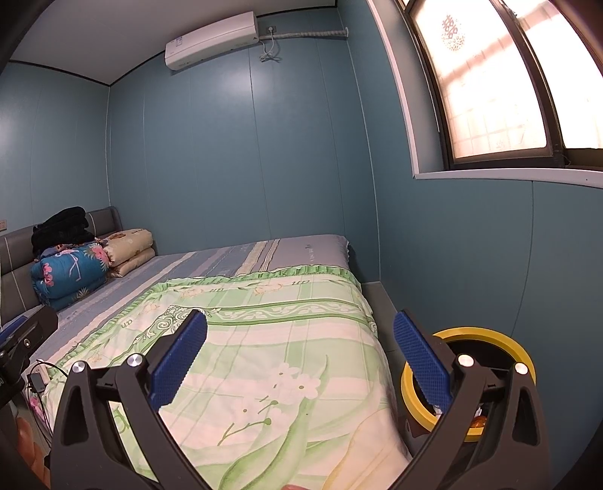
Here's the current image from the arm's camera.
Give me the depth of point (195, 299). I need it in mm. 841mm or so.
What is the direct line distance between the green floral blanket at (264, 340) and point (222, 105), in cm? Best guess: 187.4cm.
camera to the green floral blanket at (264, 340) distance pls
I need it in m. It's roughly 0.544m from the lens.
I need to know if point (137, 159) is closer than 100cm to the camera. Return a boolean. false
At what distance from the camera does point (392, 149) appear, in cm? Estimated at 112.8cm.
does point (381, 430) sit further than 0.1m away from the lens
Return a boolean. true
